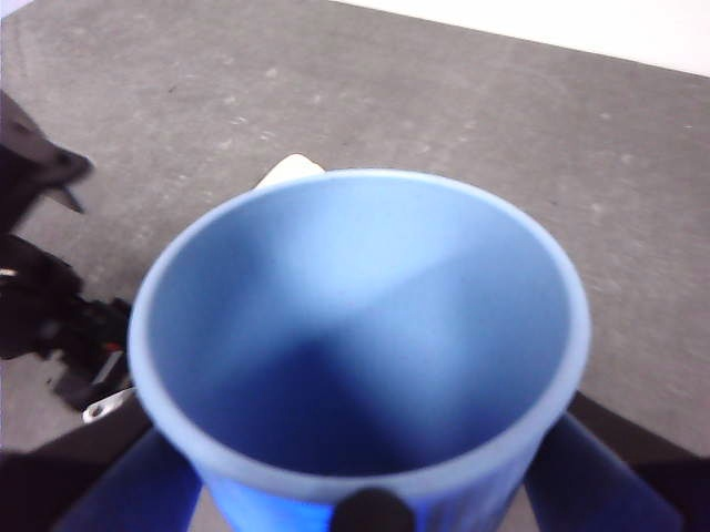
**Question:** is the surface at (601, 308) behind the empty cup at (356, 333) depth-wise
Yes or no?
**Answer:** yes

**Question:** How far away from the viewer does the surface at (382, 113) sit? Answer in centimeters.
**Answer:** about 56.8 cm

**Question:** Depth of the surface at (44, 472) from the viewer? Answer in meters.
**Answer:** about 0.063 m

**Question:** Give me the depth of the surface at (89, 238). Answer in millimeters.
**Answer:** about 460 mm

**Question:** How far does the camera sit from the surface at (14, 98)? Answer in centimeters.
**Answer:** about 59.6 cm

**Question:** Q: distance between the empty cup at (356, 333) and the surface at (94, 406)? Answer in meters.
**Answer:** about 0.306 m

